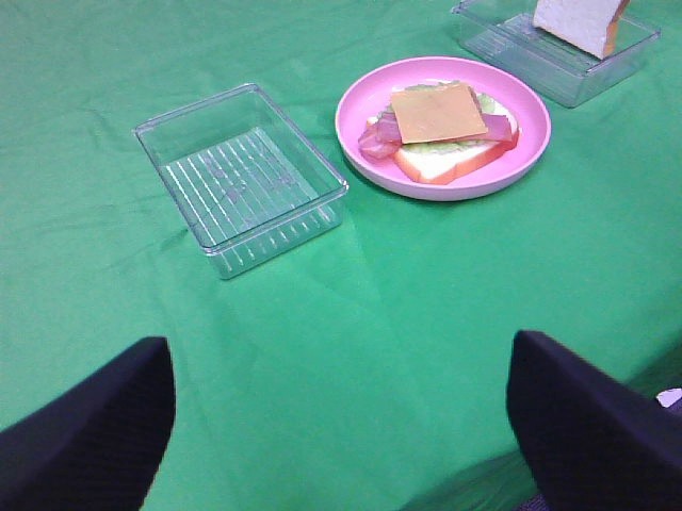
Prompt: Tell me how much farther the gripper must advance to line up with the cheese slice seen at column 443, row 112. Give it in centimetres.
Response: Still 42.9 cm.

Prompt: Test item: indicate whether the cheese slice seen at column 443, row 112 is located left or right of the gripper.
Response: Right!

